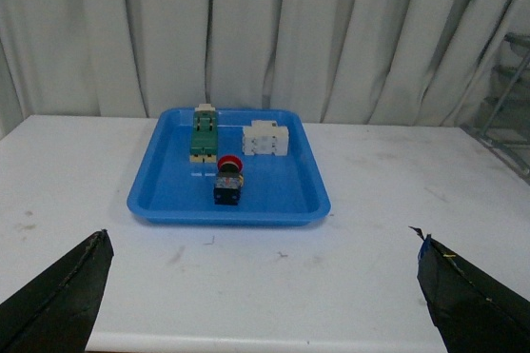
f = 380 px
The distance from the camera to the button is 21 inches.
